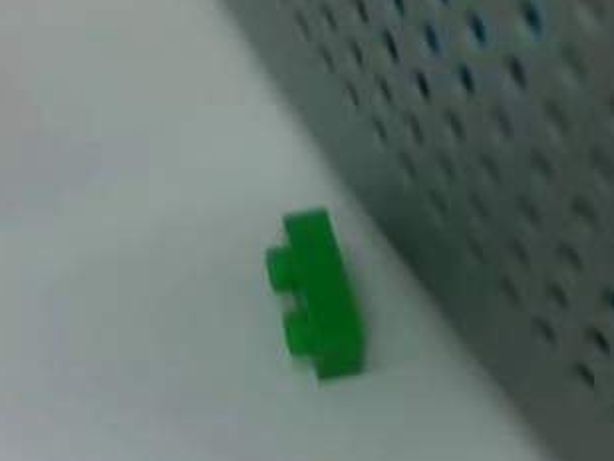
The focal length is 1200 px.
(1) What's the z-distance of pixel column 122, row 138 from the camera? Give it in m.
Solution: 0.273m
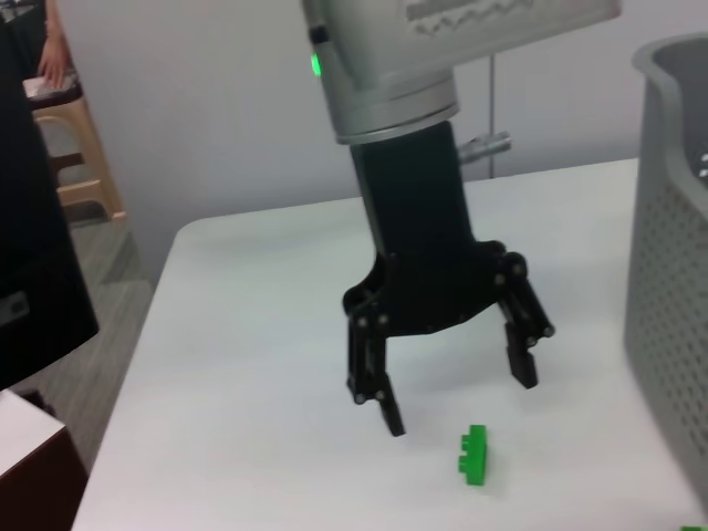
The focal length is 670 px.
(2) What's the z-distance of pixel column 589, row 441 from the camera? Give it in m.
Solution: 0.387m
